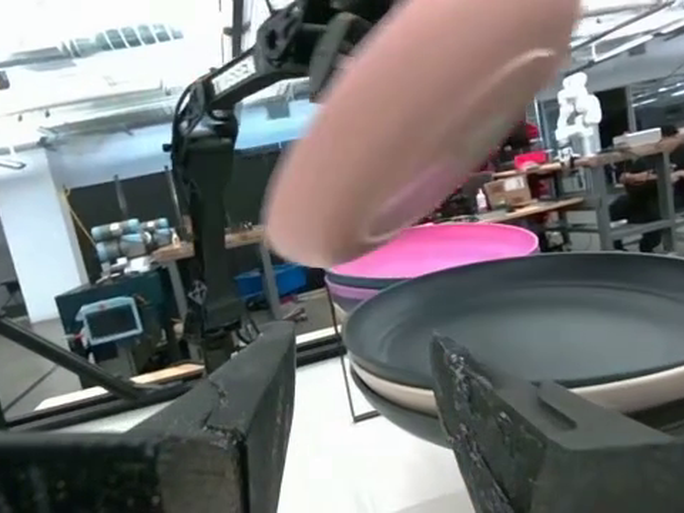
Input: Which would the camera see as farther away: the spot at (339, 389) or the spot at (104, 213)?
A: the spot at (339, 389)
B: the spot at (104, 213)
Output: B
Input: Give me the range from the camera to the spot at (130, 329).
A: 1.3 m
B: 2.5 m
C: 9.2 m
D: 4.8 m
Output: B
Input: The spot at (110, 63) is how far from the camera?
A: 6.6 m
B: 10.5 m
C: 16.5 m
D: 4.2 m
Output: D
